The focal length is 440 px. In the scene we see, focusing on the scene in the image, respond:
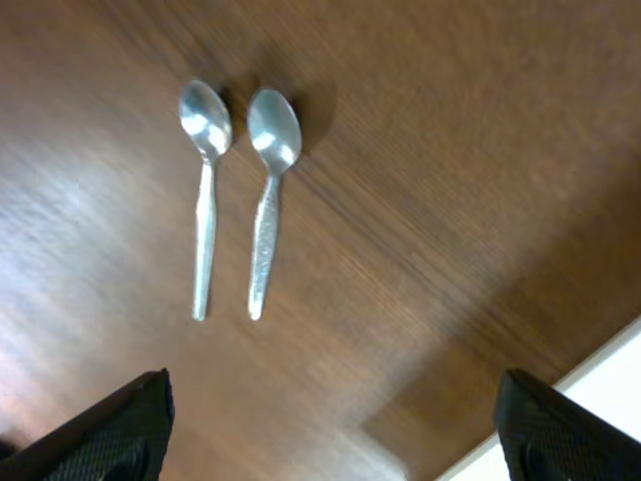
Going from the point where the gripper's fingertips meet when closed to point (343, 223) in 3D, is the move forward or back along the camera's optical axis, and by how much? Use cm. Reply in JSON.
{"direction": "forward", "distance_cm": 13.7}

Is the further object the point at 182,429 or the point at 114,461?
the point at 182,429

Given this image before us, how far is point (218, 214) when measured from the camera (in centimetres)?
24.8

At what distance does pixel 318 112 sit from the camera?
220 mm

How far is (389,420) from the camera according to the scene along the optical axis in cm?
25.9

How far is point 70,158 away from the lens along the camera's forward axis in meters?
0.26

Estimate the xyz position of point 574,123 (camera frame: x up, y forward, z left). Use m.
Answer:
(0.054, 0.194, -0.117)

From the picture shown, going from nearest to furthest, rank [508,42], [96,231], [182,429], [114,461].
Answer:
[114,461]
[508,42]
[96,231]
[182,429]

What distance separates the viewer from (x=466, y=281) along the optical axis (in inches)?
8.86

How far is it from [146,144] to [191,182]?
33mm

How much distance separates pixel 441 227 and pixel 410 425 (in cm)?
12.3

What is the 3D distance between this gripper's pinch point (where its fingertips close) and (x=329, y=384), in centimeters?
17.5

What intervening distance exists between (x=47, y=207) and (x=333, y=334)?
19.3cm

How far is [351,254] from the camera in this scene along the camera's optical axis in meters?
0.24

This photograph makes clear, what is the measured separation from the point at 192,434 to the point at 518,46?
0.991 ft

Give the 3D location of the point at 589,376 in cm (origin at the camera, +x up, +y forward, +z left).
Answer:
(-7.2, 22.3, -14.3)

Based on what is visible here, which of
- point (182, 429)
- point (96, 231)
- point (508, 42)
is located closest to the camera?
point (508, 42)

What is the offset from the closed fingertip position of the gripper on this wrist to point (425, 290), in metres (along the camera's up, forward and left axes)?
(0.007, 0.137, -0.054)

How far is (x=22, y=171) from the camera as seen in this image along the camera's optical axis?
0.890ft

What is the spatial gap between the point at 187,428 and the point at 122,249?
5.11 inches

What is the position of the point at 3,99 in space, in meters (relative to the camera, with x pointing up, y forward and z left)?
(0.083, 0.261, 0.187)

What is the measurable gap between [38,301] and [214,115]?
7.45 inches

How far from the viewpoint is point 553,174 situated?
0.20m

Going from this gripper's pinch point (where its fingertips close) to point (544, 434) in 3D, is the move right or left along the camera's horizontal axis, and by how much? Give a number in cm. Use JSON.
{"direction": "right", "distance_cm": 3.6}

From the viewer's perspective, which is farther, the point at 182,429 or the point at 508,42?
the point at 182,429

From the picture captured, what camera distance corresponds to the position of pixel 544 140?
0.20 metres

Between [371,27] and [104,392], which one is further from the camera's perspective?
[104,392]
